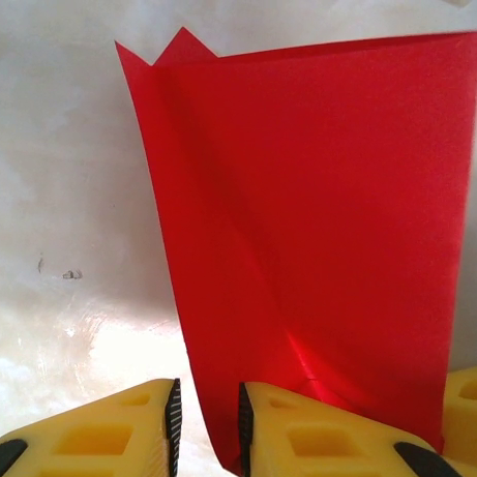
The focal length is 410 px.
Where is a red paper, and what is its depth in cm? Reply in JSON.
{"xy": [309, 166], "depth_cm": 11.5}
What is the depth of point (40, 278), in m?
0.12
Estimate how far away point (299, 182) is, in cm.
11.7
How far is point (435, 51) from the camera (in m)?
0.11
